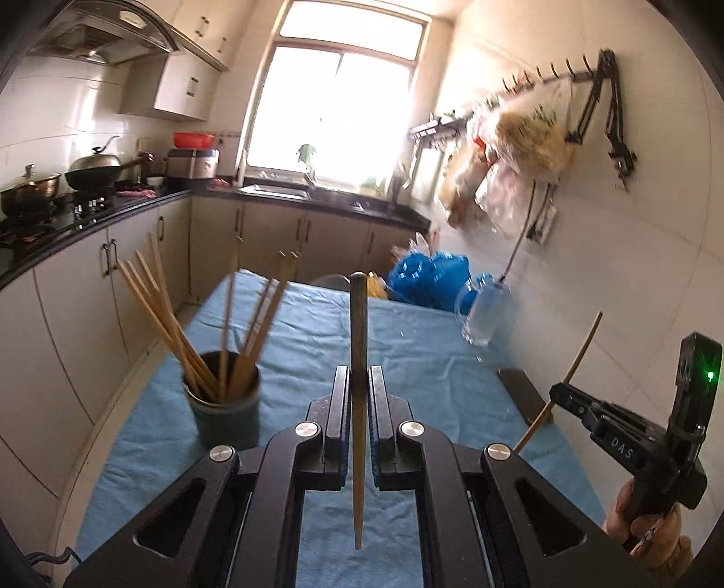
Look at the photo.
Can you tell me whether the surface at (461, 229) or the surface at (371, 81) is closer to the camera?
(A) the surface at (371, 81) (B) the surface at (461, 229)
(B)
checking depth order, the surface at (221, 460) or the surface at (211, 384) nearer the camera?
(A) the surface at (211, 384) (B) the surface at (221, 460)
(B)
Looking at this photo, is the surface at (157, 238) or the surface at (468, 480) farther from where the picture was taken?
(A) the surface at (468, 480) (B) the surface at (157, 238)
(B)
i need the depth for the surface at (214, 158)
(A) 63.7 cm (B) 132.2 cm (C) 274.6 cm
(B)
